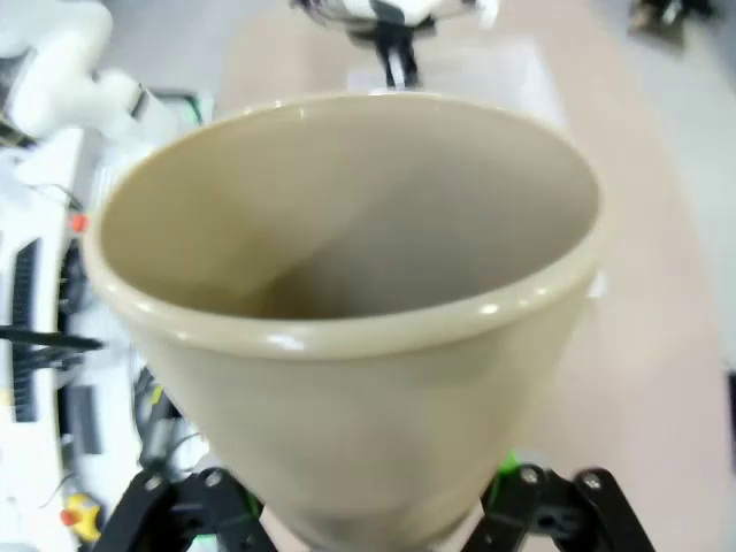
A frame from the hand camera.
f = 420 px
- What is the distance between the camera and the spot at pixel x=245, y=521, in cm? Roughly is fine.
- About 8 centimeters
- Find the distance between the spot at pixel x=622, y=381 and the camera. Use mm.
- About 352 millimeters
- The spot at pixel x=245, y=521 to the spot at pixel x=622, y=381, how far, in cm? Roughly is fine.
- About 39 centimeters
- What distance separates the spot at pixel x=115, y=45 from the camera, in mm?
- About 2191 millimeters
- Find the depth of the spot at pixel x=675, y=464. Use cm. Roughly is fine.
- About 32 centimeters
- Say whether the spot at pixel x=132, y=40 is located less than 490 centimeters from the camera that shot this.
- Yes
